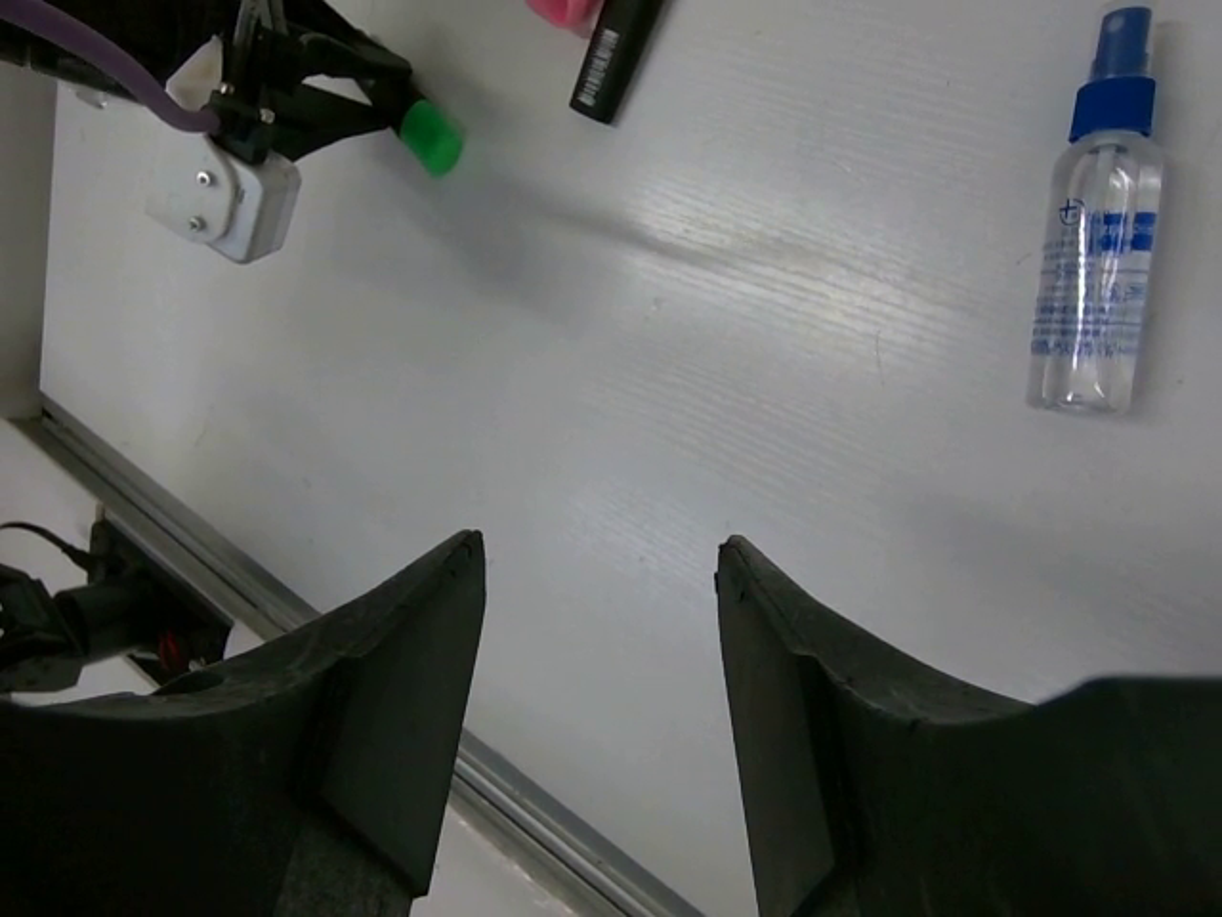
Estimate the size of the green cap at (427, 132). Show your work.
Actual size ≈ 3.6 cm
Opposite edges: (409, 111), (455, 165)
Apparent size = √((455 - 409)² + (165 - 111)²) = 71 px
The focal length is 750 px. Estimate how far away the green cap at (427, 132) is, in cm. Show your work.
Depth = focal length × actual size / apparent size = 750 × 3.6 / 71 = 38.0 cm
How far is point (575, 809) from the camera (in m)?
0.415
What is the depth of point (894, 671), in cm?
8.1
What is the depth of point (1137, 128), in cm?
23.5
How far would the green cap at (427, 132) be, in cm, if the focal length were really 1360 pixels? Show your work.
Depth = focal length × actual size / apparent size = 1360 × 3.6 / 71 = 69.0 cm
